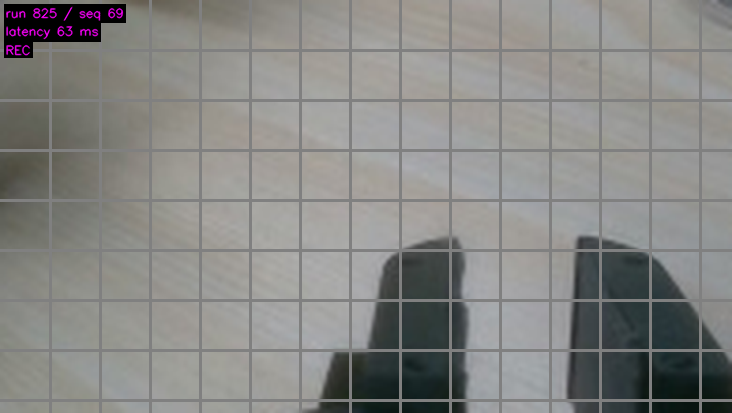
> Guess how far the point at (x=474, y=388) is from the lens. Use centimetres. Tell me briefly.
16.1 cm or so.
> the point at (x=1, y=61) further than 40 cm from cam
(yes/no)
no
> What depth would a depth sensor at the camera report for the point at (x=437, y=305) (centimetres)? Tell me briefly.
I'd estimate 8.6 cm.
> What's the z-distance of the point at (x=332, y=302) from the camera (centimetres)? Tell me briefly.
About 18.6 cm.
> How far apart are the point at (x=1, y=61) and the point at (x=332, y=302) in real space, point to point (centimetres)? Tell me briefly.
~16.5 cm
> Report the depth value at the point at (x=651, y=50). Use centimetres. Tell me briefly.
Depth: 19.3 cm.
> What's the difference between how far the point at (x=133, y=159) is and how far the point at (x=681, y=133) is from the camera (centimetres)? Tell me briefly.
Just about 5.9 cm.
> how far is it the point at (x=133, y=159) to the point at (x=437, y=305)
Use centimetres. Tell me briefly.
The distance is about 16.8 cm.
